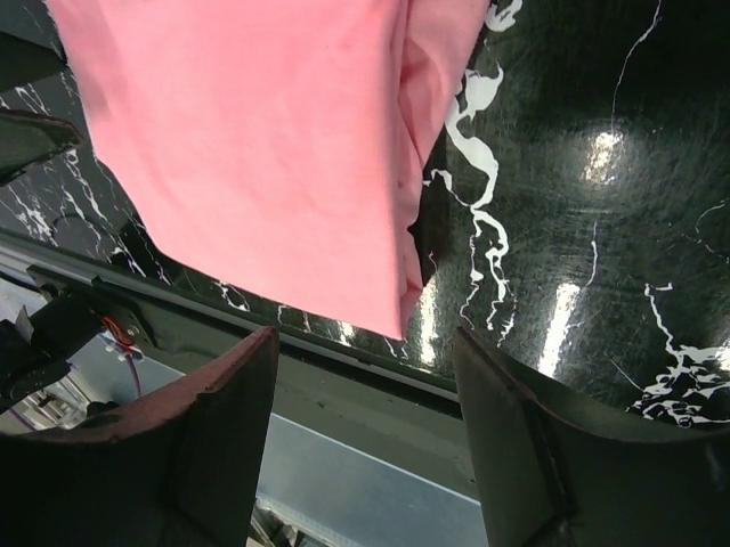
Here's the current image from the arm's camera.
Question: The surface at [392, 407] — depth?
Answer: 0.370 metres.

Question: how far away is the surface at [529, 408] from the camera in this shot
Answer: 0.081 metres.

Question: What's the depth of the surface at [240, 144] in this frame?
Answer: 0.212 metres.

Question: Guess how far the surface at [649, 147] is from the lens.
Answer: 0.164 metres.

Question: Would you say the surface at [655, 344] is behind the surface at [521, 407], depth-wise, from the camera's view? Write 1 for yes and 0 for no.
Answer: 1

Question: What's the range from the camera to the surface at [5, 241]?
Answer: 0.550 metres.

